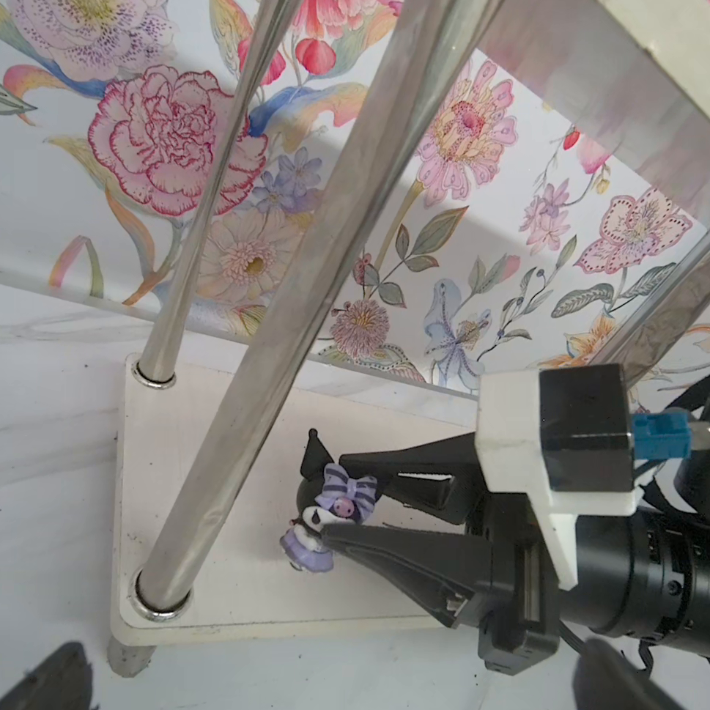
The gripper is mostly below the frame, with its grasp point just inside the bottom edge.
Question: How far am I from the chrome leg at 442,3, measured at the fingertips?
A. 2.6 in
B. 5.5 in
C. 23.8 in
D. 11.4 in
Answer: B

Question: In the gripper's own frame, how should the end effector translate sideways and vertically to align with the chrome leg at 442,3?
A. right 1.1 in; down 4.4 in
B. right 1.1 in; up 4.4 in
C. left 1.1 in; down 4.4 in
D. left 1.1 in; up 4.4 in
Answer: B

